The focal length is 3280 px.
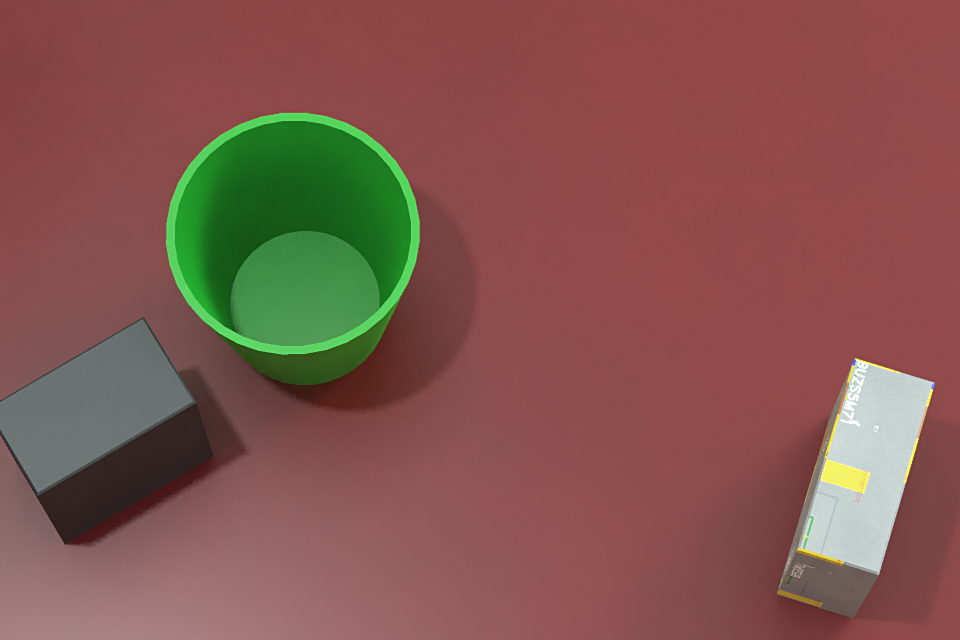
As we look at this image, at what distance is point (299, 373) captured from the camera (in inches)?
47.16

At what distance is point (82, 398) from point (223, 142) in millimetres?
104

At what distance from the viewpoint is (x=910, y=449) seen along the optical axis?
114.4cm

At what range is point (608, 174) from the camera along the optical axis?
125.7 centimetres

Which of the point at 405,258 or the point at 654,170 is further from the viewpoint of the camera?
the point at 654,170

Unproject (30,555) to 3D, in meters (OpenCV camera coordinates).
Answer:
(-0.167, 0.087, 1.215)

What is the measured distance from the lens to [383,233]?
3.956 ft

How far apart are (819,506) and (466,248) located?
7.45 inches

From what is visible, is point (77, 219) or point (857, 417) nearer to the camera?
point (857, 417)

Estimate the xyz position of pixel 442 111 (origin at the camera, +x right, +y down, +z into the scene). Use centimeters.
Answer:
(-1.4, -8.0, 126.4)

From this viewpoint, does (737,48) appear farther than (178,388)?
Yes

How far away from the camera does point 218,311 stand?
1.207 m

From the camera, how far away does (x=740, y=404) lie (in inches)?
48.49

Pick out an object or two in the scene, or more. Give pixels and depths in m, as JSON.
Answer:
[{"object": "box", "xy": [856, 488], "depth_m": 1.140}]

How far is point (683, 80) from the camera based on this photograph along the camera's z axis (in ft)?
4.158

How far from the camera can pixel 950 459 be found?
1226 mm

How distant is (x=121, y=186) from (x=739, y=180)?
23.7cm

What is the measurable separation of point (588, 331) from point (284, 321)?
11.5cm
